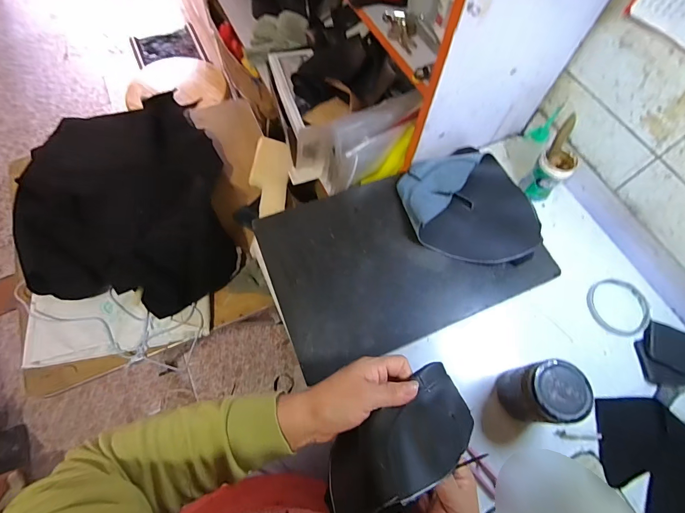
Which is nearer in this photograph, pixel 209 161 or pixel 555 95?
pixel 555 95

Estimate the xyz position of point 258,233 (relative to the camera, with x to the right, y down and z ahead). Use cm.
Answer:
(-12.6, -3.4, 52.5)

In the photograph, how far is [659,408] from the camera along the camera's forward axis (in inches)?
16.74

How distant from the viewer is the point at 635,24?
1.454 feet

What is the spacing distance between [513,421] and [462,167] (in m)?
0.353

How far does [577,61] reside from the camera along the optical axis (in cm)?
52.4

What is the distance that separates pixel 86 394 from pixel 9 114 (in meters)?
1.513

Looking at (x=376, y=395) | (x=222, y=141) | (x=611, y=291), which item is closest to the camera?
(x=376, y=395)

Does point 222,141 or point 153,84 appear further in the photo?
point 153,84

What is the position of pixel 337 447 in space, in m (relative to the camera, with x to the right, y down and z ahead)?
(-0.006, 0.231, 0.425)

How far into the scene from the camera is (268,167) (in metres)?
0.826

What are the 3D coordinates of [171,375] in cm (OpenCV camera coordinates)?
(-57.1, 39.9, 117.7)

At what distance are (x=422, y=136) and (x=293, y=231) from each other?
9.30 inches

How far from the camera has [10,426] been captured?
3.620ft

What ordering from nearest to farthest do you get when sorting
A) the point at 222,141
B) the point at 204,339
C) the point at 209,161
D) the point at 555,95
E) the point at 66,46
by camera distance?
1. the point at 555,95
2. the point at 209,161
3. the point at 222,141
4. the point at 204,339
5. the point at 66,46

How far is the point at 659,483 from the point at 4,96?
8.928 ft

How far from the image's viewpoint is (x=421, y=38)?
0.502m

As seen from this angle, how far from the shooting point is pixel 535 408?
14.69 inches

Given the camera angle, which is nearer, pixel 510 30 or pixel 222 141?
pixel 510 30

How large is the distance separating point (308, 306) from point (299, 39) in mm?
781

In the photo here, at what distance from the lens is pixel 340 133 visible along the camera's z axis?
544 millimetres

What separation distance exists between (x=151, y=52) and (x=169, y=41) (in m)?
0.088

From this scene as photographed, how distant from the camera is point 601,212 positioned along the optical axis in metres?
0.561
